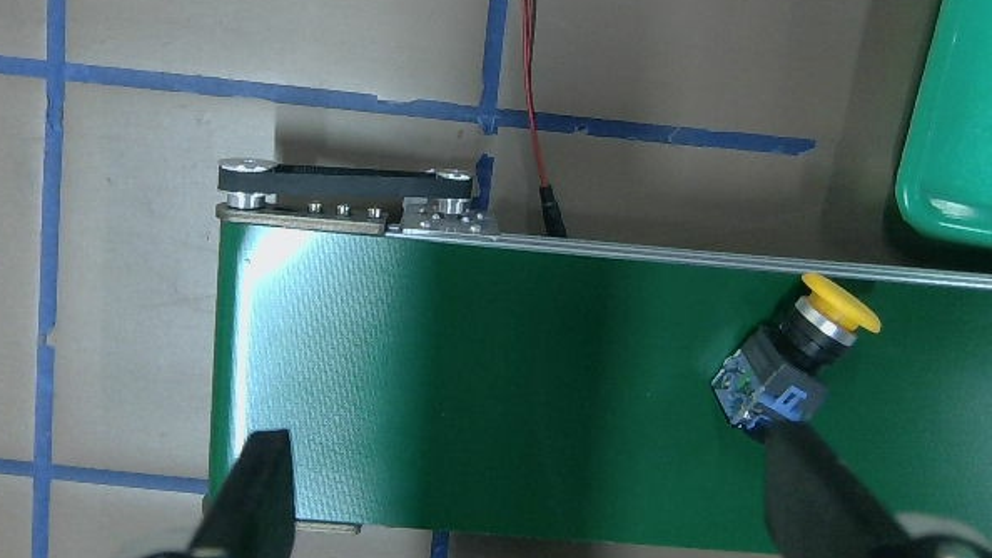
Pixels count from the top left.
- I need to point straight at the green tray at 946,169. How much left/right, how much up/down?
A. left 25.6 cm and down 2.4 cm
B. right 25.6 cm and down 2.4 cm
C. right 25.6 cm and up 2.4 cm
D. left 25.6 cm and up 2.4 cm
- C.
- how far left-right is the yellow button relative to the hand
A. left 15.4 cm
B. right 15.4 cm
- B.
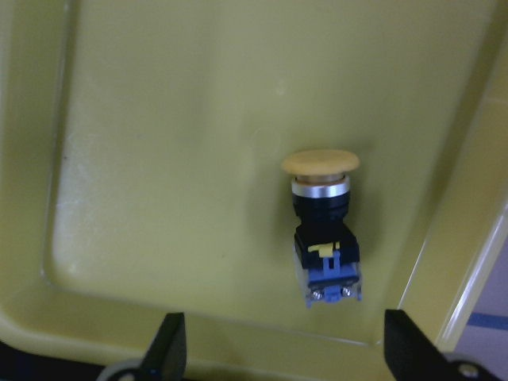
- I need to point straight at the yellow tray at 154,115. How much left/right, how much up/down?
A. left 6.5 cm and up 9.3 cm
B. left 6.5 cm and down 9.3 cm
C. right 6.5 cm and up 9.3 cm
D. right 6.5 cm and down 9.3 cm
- A.
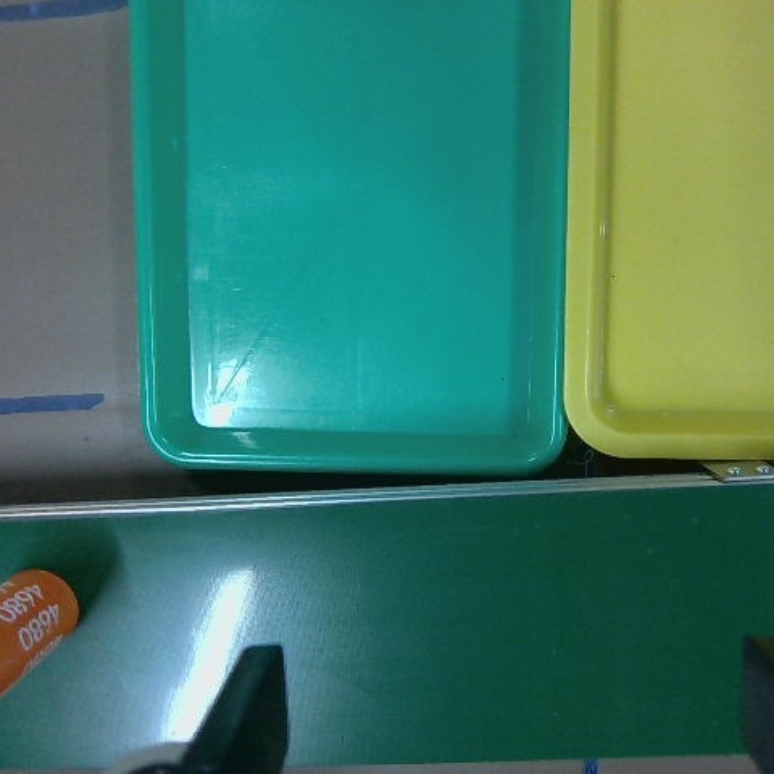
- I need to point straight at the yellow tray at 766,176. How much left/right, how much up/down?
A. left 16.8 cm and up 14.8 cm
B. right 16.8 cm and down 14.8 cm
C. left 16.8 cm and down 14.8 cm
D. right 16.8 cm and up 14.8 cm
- D.
